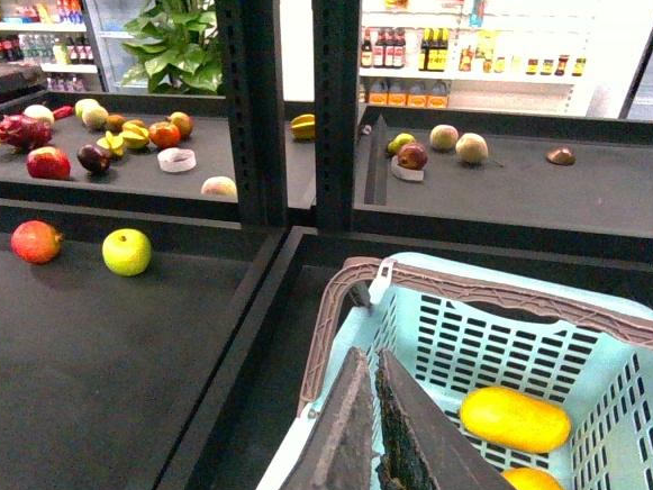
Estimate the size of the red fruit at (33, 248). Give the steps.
Actual size: about 8.1 cm
Edge pixels: (26, 262), (46, 223)
Apparent size = sqrt((46 - 26)^2 + (262 - 223)^2) = 44 px
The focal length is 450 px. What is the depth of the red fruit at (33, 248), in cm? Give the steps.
Depth = focal length * actual size / apparent size = 450 * 8.1 / 44 = 82.8 cm
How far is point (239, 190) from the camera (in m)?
0.796
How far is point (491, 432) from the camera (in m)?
0.504
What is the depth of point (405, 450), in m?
0.073
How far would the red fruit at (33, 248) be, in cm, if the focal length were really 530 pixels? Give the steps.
Depth = focal length * actual size / apparent size = 530 * 8.1 / 44 = 97.6 cm
